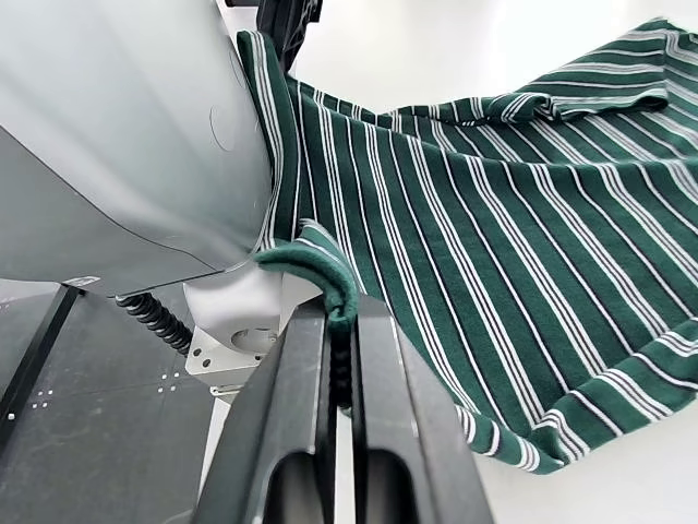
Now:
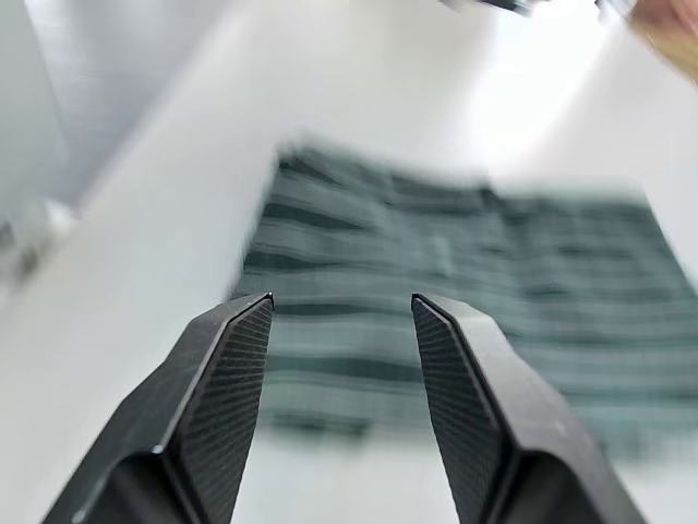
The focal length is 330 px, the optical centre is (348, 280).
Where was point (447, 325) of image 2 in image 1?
on the gripper
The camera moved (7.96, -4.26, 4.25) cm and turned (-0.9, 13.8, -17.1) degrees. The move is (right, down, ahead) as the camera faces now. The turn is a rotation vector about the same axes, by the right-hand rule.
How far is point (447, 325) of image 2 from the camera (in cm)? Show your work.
Same point in image 1: it moves with the camera, so can't triangulate
Depth by eye ≈ 7.1 cm
